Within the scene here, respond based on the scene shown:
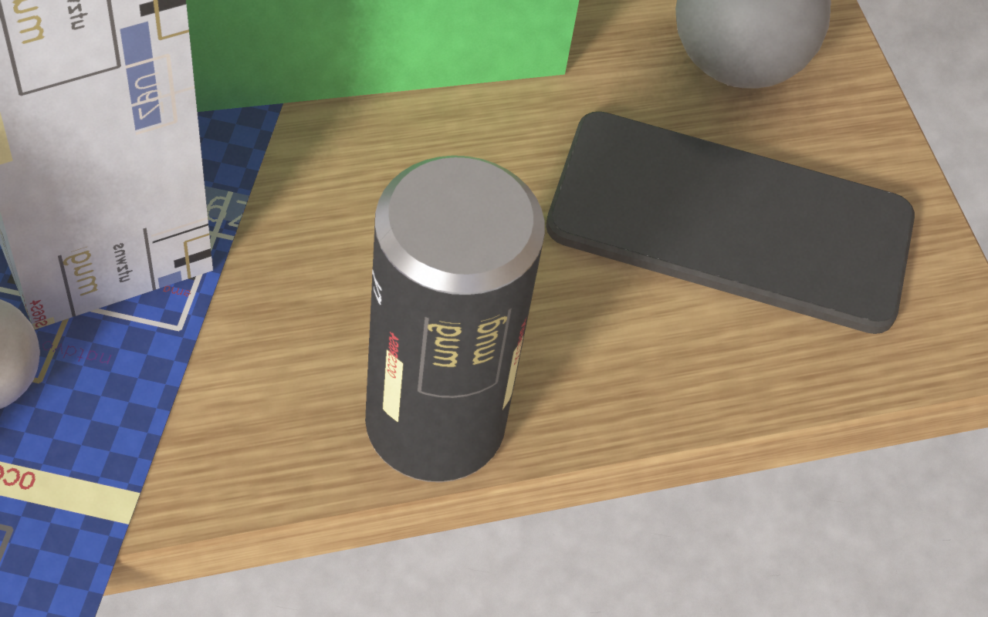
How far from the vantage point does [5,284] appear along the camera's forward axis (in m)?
0.615

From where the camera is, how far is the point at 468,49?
0.674 meters

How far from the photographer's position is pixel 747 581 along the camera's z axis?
5.026 ft

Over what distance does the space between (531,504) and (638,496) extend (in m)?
0.982

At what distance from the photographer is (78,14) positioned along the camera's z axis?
0.485 m

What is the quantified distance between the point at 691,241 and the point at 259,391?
0.186 metres

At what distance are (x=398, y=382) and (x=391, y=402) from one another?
0.67 inches

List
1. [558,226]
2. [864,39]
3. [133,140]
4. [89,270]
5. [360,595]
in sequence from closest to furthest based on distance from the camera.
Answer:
[133,140], [89,270], [558,226], [864,39], [360,595]

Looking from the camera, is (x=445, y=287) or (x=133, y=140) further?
(x=133, y=140)

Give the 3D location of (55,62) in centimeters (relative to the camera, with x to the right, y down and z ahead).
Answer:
(-13.8, -7.8, 49.6)

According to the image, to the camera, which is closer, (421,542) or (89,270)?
(89,270)

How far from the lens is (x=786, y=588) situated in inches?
60.31

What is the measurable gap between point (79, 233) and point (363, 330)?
0.381 feet

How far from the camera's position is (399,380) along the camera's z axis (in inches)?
20.88

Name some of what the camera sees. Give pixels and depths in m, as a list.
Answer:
- can [448,313]: 0.487 m

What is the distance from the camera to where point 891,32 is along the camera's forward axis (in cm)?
195.7

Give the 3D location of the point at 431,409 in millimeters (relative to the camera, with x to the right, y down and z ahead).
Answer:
(-21, 34, 537)

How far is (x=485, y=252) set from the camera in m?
0.481
